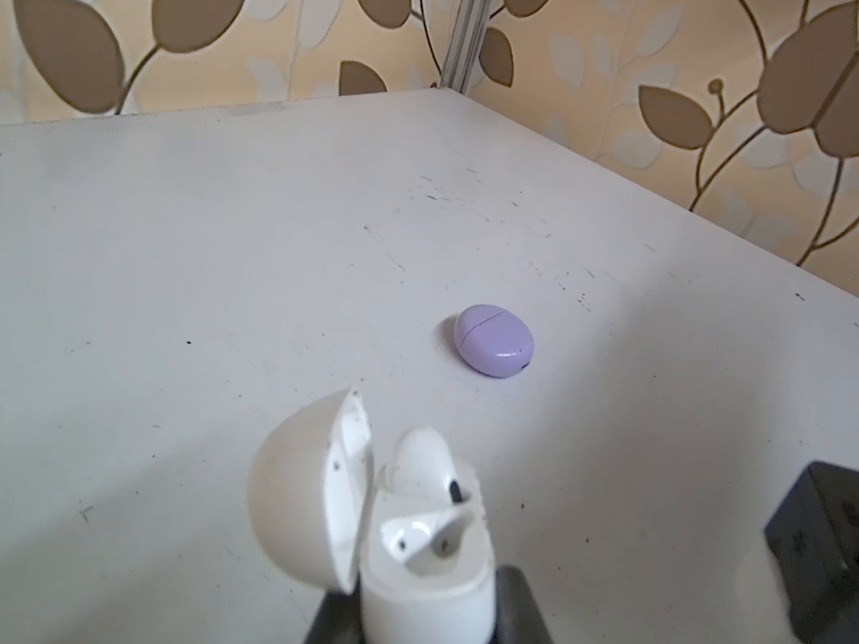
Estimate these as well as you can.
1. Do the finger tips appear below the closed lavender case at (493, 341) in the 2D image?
Yes.
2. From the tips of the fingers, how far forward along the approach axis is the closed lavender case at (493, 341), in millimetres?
It's 202 millimetres.
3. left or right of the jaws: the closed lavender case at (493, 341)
Easy: right.
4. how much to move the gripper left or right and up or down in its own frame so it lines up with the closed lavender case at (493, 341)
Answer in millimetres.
The in-plane displacement from the gripper axis to the closed lavender case at (493, 341) amounts to 39 millimetres right and 73 millimetres down.
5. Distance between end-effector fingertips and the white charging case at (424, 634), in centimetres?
The white charging case at (424, 634) is 2.2 centimetres away.
